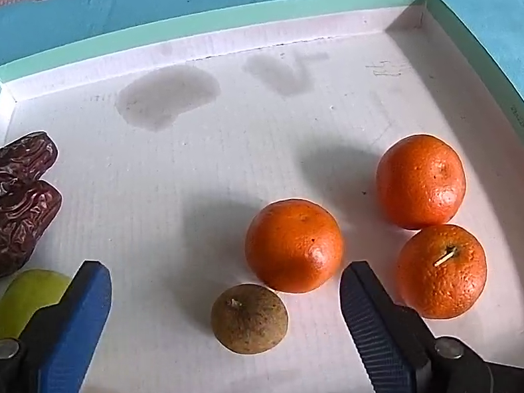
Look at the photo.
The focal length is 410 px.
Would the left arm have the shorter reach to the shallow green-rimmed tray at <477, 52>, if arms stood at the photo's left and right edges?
No.
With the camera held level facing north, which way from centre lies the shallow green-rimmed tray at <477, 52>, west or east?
East.
